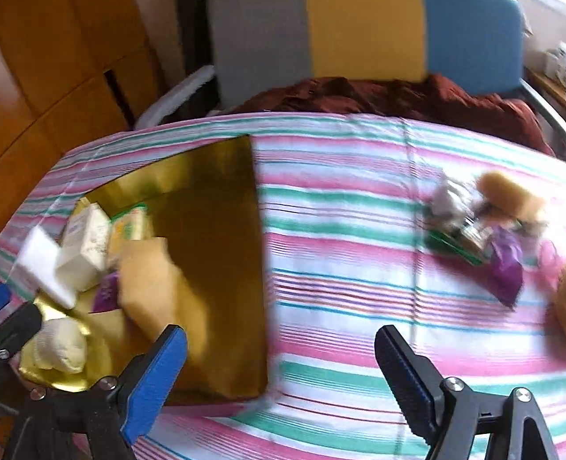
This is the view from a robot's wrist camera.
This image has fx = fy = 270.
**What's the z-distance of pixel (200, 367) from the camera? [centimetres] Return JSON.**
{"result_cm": 19.3}

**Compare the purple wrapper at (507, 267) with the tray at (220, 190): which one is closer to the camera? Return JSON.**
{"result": "purple wrapper"}

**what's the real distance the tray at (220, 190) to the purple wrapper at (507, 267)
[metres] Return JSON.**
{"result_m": 0.322}

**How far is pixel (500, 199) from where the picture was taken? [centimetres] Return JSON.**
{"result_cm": 20.9}

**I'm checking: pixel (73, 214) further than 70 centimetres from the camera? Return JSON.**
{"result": false}

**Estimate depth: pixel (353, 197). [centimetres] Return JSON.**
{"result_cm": 28.4}

